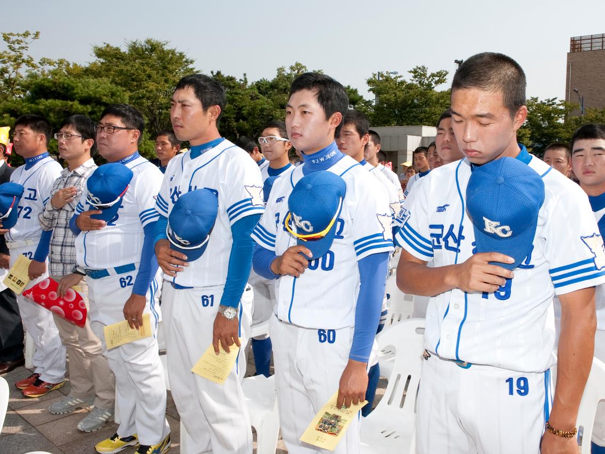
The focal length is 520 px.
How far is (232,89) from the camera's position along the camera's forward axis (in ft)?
115

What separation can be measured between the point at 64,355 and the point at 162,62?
3012cm

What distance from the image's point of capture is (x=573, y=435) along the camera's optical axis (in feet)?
5.05

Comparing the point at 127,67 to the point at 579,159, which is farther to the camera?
the point at 127,67

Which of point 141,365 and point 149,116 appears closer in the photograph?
point 141,365

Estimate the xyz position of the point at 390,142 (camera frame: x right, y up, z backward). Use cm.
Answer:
(423, 407, -2488)

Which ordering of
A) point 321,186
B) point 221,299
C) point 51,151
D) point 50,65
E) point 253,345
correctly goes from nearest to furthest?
point 321,186 → point 221,299 → point 253,345 → point 51,151 → point 50,65

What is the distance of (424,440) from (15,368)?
15.6 feet

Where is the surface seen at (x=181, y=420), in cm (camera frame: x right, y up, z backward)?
(-72, -115, -310)

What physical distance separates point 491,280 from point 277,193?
1.32 meters

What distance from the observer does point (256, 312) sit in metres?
5.13

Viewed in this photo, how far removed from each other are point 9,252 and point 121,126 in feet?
6.92

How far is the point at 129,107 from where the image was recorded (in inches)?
150

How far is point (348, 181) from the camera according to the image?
7.71ft

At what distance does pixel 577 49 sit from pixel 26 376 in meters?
54.2

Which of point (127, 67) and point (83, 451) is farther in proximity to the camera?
point (127, 67)

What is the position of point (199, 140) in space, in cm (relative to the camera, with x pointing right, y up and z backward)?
(-60, 50, -302)

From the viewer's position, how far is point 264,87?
3705 centimetres

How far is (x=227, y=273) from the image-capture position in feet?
9.23

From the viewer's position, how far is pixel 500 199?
1.45 metres

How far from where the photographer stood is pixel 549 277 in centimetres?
165

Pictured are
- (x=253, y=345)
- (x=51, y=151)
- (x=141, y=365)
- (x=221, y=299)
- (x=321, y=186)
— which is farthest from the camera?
(x=51, y=151)

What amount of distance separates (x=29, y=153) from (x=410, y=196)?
13.0 feet
